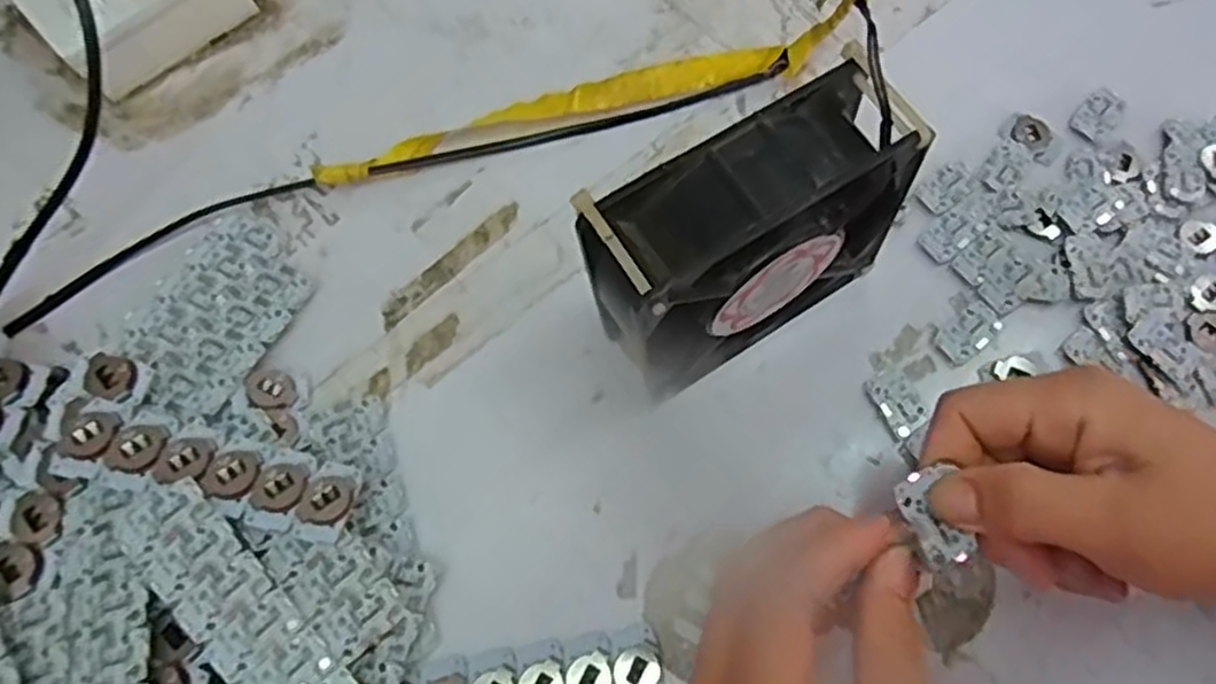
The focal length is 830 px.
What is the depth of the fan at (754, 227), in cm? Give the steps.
Edge pixels: (597, 308), (933, 133)
Physical size ≈ 14.7 cm
Apparent size = √((933 − 597)² + (308 − 133)²) = 379 px
Distance from the camera = focal length × physical size / apparent size = 830 × 14.7 / 379 = 32.2 cm
